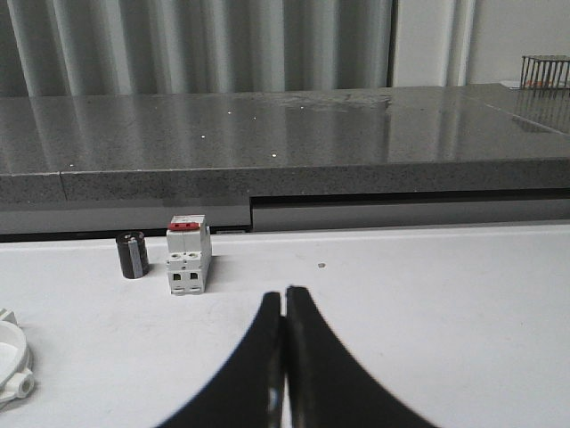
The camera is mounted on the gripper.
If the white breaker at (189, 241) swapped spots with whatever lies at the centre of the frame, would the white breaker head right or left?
right
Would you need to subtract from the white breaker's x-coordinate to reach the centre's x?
no
